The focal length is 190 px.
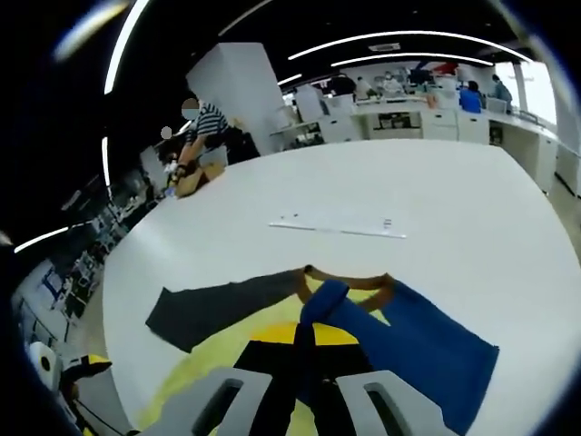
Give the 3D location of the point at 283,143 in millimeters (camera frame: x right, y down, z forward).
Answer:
(-259, -1398, 2733)

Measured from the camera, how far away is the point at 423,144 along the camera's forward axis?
563 mm

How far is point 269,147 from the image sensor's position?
8.319ft

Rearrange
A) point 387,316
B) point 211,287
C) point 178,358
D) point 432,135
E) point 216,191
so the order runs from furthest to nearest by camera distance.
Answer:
point 432,135, point 216,191, point 211,287, point 178,358, point 387,316

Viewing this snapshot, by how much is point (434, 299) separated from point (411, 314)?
0.134 feet

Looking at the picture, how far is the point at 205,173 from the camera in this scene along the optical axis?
1.05m

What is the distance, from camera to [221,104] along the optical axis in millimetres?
2175

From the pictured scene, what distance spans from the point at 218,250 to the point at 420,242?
1.382ft

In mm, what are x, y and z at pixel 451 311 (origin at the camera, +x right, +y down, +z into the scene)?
(181, 93, 163)

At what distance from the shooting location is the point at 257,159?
110.7 cm

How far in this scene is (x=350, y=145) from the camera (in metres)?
0.74

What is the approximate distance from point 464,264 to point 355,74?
20.842 feet

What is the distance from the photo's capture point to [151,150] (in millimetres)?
3699

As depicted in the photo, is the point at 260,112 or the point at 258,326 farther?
the point at 260,112

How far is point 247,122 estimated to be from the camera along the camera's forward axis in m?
2.20

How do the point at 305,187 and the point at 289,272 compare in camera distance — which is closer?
the point at 289,272

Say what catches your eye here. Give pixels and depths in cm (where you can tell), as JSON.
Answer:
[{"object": "brown neckband", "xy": [349, 279]}, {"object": "blue sleeve", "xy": [426, 350], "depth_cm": 14.0}]

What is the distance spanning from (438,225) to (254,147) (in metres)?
2.55
